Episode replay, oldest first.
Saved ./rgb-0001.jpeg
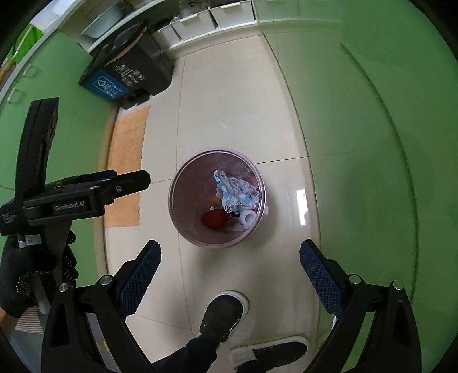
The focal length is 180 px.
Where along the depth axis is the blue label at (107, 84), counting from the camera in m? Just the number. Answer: 0.579
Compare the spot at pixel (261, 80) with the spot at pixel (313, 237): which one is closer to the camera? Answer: spot at pixel (313, 237)
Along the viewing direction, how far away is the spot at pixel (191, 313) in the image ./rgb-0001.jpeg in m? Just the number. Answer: 0.534
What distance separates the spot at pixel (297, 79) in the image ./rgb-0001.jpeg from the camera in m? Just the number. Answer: 0.358
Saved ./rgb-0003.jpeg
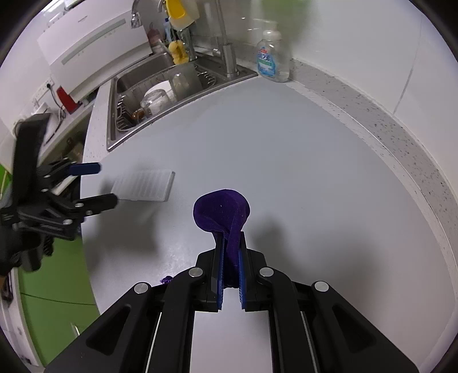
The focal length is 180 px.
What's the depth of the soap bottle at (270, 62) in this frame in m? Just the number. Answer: 0.295
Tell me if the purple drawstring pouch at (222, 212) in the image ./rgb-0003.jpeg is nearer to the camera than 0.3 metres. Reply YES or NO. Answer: YES
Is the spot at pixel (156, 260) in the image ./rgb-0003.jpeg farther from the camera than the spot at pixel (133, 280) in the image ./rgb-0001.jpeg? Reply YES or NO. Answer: YES
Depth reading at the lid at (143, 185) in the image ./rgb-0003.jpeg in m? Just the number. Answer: 0.245
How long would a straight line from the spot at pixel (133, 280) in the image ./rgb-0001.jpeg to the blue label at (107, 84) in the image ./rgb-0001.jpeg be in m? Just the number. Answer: 0.961
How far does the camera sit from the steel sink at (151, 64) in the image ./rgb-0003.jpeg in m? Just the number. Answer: 0.694
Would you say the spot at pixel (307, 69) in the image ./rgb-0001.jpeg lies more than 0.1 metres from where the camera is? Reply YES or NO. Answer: YES
